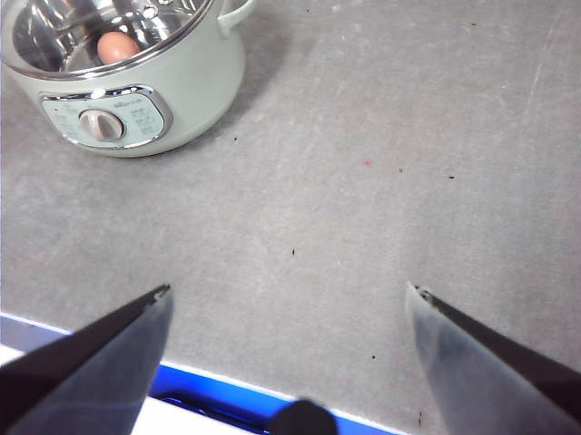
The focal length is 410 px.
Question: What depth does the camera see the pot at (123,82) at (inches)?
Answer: 14.4 in

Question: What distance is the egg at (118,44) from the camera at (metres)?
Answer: 0.452 m

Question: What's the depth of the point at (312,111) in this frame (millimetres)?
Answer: 491 mm

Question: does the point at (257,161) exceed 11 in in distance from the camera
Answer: Yes

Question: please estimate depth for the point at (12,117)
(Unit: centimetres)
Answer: 53.0 cm

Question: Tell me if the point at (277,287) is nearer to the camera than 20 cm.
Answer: No

